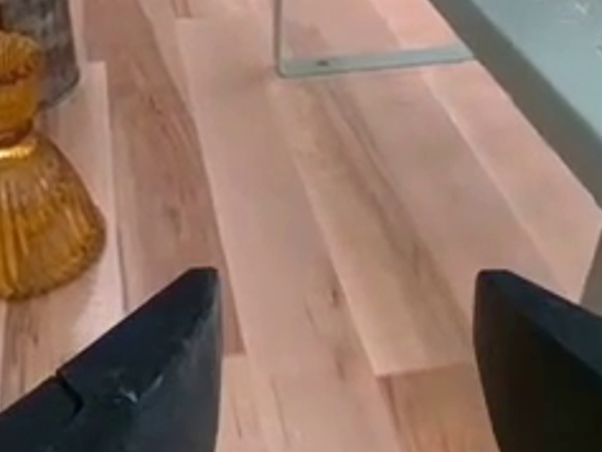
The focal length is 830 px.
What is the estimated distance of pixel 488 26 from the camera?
196mm

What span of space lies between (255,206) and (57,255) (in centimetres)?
9.3

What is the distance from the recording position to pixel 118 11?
0.52m

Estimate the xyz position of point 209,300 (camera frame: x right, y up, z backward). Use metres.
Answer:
(-0.011, -0.008, -0.095)

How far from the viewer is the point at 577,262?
0.36 metres

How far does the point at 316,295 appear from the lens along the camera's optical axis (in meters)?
0.34

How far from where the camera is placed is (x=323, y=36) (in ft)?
1.68

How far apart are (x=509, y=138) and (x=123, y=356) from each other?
1.248ft

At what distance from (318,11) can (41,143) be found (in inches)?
10.29

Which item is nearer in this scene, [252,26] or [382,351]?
[382,351]

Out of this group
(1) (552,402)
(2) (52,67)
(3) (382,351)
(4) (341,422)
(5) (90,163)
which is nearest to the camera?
(1) (552,402)

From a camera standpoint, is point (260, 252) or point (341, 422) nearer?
point (341, 422)

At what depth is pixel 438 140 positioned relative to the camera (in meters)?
0.43

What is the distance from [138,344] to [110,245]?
282 millimetres

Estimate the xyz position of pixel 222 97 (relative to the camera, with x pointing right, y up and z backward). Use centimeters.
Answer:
(-4.3, 7.1, -45.1)

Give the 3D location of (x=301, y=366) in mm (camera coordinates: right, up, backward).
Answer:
(0, -52, -311)

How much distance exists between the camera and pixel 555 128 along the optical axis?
0.17 meters

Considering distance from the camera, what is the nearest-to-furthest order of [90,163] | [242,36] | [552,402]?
[552,402] → [90,163] → [242,36]

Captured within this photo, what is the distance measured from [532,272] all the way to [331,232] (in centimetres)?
8.7

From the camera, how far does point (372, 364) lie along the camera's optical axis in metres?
0.31

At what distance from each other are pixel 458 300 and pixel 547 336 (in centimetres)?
25.9

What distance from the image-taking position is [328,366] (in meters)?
0.31

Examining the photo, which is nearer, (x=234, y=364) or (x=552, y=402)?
(x=552, y=402)
